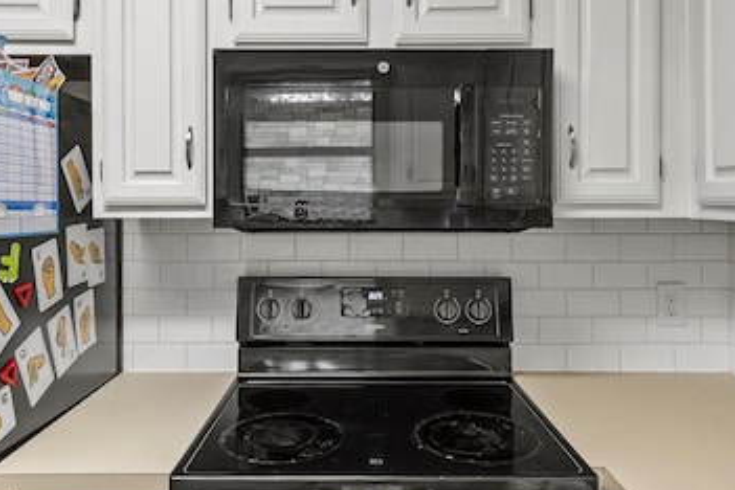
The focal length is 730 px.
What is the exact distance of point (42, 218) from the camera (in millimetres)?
1546

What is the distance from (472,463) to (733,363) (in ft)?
3.45

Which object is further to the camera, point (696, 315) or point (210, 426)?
point (696, 315)

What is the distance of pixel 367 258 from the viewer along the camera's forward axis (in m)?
2.03

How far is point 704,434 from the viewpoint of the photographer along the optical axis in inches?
61.6

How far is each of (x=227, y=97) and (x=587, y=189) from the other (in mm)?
863

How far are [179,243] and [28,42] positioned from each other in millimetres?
652

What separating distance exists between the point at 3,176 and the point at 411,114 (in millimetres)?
842

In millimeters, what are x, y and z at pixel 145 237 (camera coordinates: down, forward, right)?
(-22, 2027, -618)

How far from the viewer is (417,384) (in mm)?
1950

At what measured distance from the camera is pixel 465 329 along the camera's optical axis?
77.6 inches

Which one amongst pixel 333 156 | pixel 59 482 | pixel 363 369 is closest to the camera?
pixel 59 482

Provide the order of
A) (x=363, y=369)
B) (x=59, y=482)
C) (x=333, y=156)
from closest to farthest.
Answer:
(x=59, y=482) → (x=333, y=156) → (x=363, y=369)

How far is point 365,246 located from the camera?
2.02 m

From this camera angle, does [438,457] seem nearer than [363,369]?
Yes

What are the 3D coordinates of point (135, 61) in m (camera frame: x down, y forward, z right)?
(-0.43, 1.67, -0.54)

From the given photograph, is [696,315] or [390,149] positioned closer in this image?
[390,149]

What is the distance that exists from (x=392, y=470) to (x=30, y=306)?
2.66 feet

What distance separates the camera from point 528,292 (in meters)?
2.05

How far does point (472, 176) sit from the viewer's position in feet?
5.28

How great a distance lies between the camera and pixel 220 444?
1.50 m

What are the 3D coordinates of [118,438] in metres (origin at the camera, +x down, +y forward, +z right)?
(0.40, 1.53, -0.51)

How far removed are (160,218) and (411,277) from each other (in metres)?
0.68
